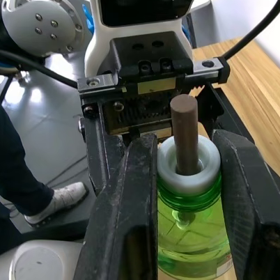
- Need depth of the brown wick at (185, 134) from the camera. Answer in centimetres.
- 7.7 centimetres
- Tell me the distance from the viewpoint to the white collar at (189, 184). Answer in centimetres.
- 8.1 centimetres
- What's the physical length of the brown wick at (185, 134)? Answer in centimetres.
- 2.5 centimetres
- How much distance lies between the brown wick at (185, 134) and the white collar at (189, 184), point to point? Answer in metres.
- 0.016 metres
